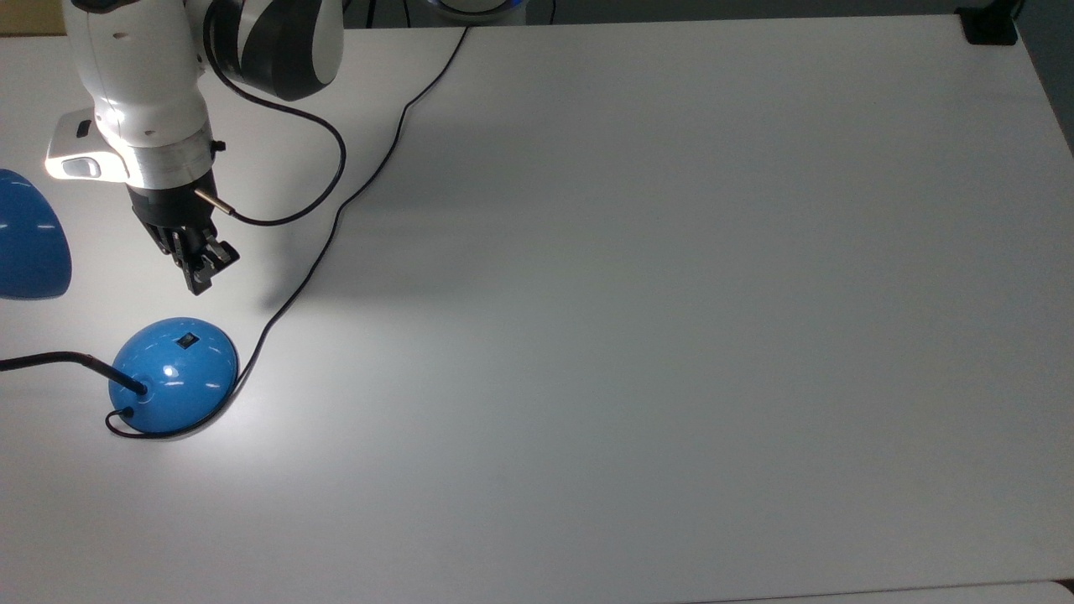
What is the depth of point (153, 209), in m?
0.670
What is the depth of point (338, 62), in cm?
65.4
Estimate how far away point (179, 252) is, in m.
0.739
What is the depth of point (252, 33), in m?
0.603
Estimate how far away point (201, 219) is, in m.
0.699
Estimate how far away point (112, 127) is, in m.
0.597
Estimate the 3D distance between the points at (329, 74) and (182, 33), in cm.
12.0
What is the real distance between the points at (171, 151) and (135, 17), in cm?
11.9
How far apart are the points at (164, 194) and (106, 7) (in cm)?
17.8
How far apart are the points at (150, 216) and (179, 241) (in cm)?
4.6
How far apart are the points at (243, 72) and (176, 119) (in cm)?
6.8
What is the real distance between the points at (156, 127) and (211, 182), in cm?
9.6
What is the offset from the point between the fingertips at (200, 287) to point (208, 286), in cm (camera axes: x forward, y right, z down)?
-1.0, 1.4, -0.1
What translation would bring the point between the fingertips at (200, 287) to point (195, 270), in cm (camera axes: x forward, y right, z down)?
-4.4, 1.5, -1.6
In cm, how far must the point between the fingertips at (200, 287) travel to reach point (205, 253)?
6.3
